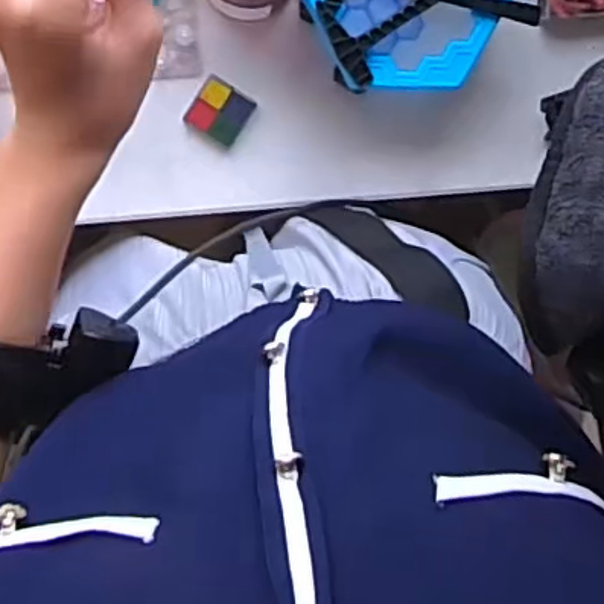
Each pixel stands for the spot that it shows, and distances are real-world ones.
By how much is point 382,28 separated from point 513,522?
1.178 ft

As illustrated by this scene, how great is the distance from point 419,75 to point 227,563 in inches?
14.84

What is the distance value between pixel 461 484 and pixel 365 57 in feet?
1.10

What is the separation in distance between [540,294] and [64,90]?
0.18 meters

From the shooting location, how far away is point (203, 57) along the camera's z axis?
0.58 metres

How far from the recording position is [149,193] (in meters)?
0.59

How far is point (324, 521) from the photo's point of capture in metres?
0.27

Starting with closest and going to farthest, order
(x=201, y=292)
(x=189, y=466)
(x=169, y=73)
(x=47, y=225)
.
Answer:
(x=189, y=466) < (x=47, y=225) < (x=201, y=292) < (x=169, y=73)

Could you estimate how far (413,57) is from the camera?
1.771 ft

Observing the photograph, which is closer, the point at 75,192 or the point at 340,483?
the point at 340,483

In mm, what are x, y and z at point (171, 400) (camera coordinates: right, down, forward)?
(-54, 40, 350)

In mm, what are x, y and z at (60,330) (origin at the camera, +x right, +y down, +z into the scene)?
(-113, 13, 397)

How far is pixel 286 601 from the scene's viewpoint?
241mm

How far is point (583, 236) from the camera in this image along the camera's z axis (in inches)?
9.77

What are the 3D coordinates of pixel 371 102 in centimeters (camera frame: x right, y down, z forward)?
(5.0, -14.2, 59.5)

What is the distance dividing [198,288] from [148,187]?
0.13 meters

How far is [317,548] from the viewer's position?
0.26 metres

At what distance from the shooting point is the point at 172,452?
1.011 ft

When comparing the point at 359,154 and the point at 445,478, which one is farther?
the point at 359,154

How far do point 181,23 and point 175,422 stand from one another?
13.51 inches

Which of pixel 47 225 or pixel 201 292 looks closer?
pixel 47 225

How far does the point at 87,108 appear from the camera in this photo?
1.036 feet

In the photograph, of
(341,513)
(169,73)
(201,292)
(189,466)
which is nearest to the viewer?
(341,513)
